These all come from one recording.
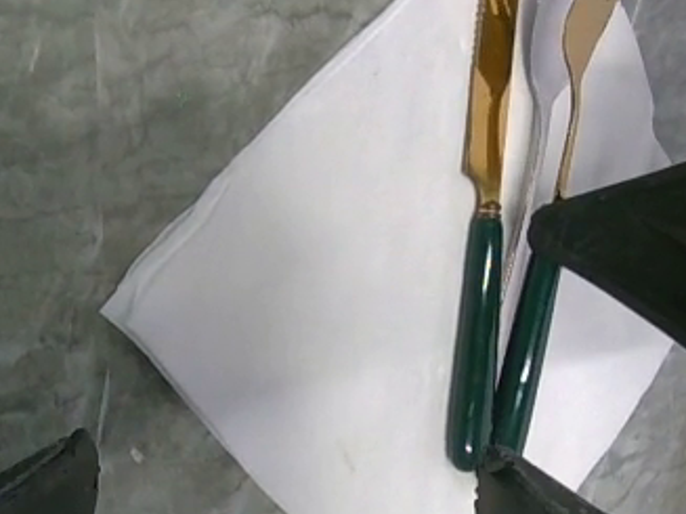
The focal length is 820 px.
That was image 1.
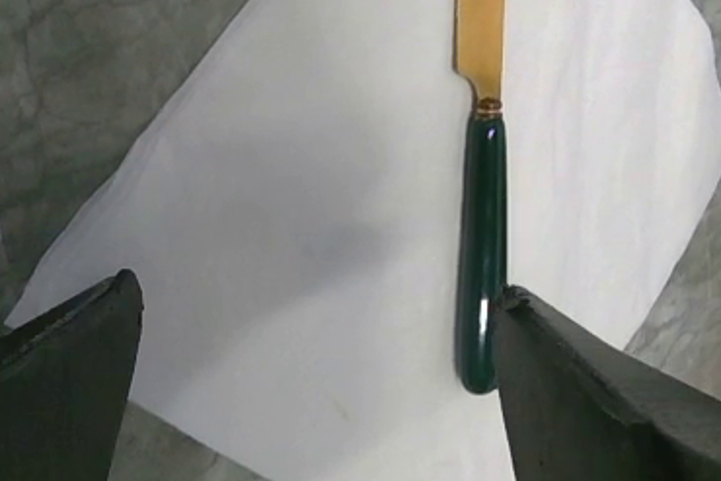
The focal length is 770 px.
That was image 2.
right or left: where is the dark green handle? right
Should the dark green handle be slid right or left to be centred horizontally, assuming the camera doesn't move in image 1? left
